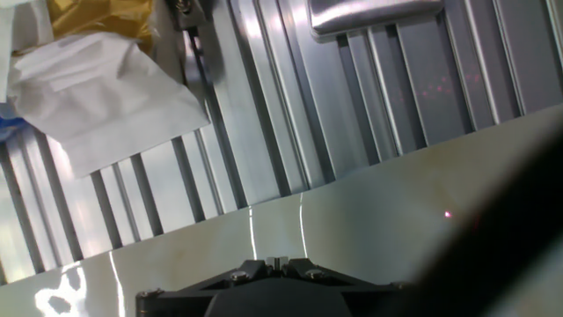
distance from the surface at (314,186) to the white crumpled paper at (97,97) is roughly 19.0cm
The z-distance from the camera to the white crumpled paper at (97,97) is 31.6cm.
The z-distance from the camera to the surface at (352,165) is 33.4cm.
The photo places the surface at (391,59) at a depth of 32.6cm.
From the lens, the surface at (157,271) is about 35.5cm away.
